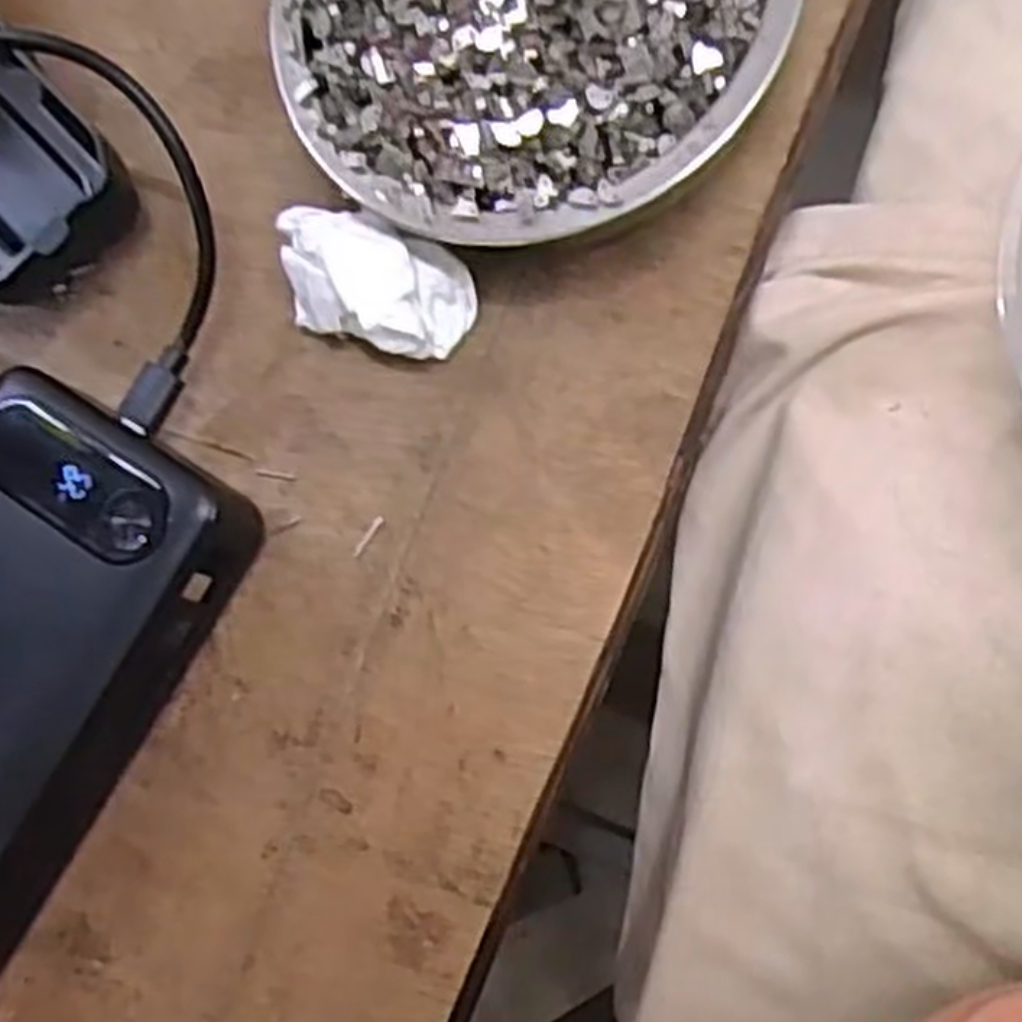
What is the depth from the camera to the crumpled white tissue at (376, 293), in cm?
26.4
